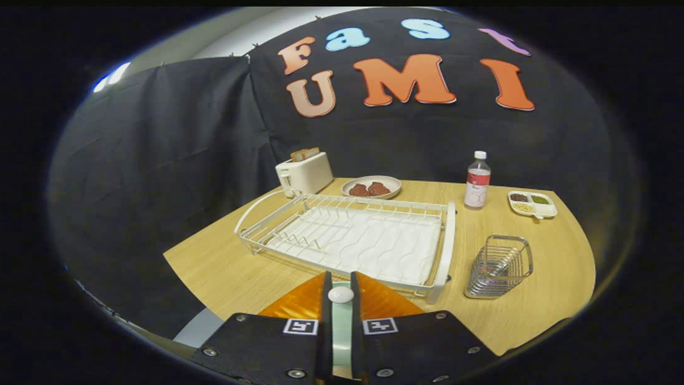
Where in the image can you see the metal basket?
(498,266)

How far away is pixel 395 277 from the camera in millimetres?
313

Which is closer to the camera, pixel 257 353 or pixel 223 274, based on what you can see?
pixel 257 353

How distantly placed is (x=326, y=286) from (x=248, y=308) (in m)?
0.27

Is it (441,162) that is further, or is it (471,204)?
(441,162)

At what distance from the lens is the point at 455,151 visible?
65.7 cm

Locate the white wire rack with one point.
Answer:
[360,236]

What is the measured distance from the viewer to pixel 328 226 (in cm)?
51.2

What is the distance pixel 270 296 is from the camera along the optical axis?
30.2cm

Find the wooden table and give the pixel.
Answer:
[540,284]

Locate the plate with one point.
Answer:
[341, 339]

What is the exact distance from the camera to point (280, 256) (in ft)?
1.37

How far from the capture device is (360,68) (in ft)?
2.39

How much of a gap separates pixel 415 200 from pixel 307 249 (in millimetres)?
371

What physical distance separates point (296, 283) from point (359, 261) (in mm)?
138

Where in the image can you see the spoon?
(341, 295)

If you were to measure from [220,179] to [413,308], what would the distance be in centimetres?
128.0

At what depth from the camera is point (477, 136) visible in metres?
0.59

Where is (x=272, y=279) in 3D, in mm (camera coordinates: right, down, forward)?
(-148, 177, 346)

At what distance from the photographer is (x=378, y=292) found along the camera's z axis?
10.3 centimetres

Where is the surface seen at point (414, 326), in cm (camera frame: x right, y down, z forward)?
(3.3, 5.7, 6.4)

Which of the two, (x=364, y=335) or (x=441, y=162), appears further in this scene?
(x=441, y=162)
